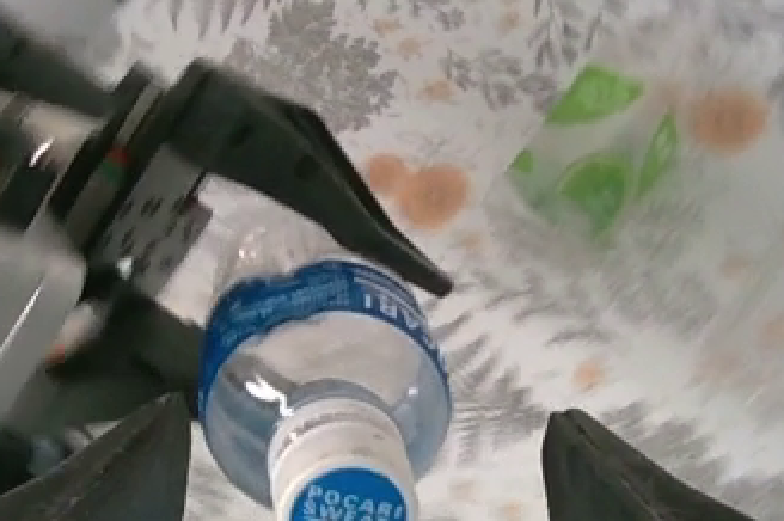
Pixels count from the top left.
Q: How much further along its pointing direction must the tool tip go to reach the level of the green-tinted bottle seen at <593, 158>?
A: 282 mm
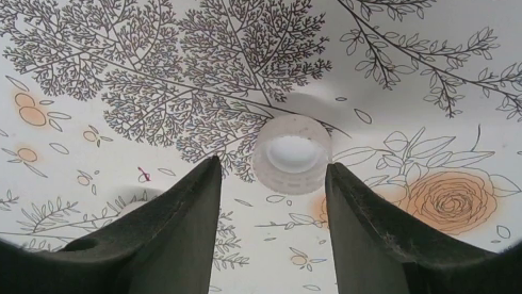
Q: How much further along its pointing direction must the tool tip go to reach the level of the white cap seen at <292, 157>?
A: 10 mm
